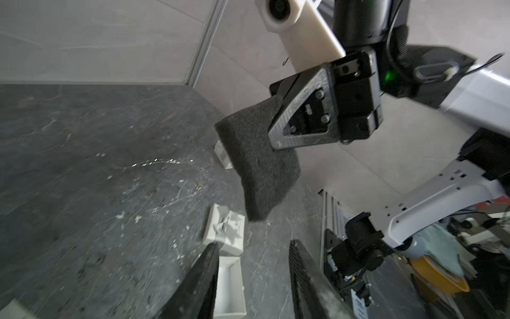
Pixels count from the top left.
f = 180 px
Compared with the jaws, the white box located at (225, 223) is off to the left.
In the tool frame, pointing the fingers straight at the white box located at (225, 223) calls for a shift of 55 mm left and 180 mm down.
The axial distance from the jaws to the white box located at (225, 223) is 185 mm.
